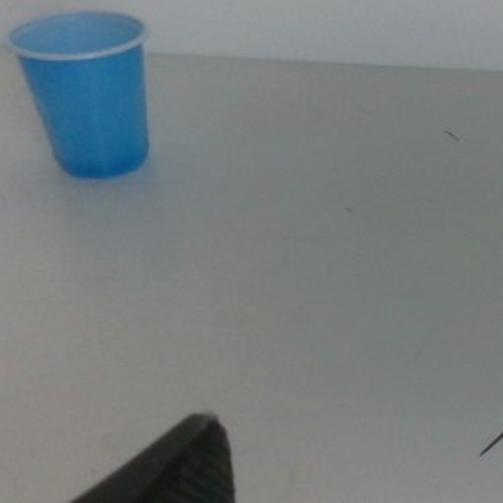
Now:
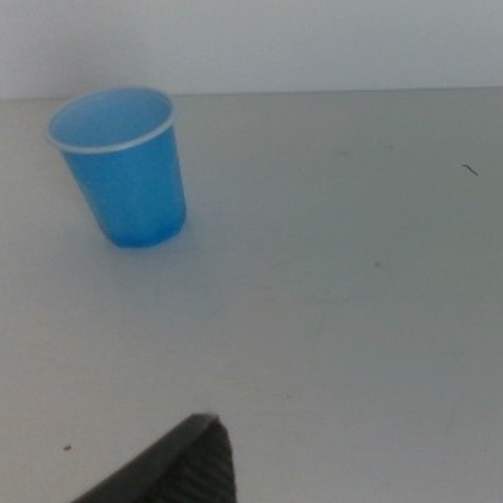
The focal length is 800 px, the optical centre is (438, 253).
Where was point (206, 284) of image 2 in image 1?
[163, 214]
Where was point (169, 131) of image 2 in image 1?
[138, 50]
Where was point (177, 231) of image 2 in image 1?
[137, 167]
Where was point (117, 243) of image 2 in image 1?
[71, 172]
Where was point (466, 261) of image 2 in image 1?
[443, 212]
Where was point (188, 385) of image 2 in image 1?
[132, 303]
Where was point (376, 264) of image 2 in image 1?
[347, 209]
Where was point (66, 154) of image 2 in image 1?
[24, 61]
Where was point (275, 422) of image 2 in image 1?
[225, 342]
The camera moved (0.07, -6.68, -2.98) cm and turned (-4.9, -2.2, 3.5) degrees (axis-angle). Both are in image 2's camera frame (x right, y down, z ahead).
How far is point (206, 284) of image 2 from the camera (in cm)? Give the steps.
Match in image 1: (163, 214)
Lens distortion: small
Corrected for the turn = (163, 214) rotated by (4.9, 2.2, -3.5) degrees = (191, 162)
Disparity in y = 162 - 284 = -122 px
Pixels from centre = 162 - 253 = -91 px
Depth = (focal length × move down - pixels from centre × move ahead) / disparity = (800 × (-6.68) - (-91) × (-2.98)) / (-122) = (-5344 - 271.18) / (-122) = -5615.18 / (-122) = 46.0 cm
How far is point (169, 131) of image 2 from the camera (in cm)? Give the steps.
Match in image 1: (138, 50)
Lens distortion: small
Corrected for the turn = (138, 50) rotated by (4.9, 2.2, -3.5) degrees = (152, -3)
Disparity in y = -3 - 131 = -134 px
Pixels from centre = -3 - 253 = -256 px
Depth = (focal length × move down - pixels from centre × move ahead) / disparity = (800 × (-6.68) - (-256) × (-2.98)) / (-134) = (-5344 - 762.88) / (-134) = -6106.88 / (-134) = 45.6 cm
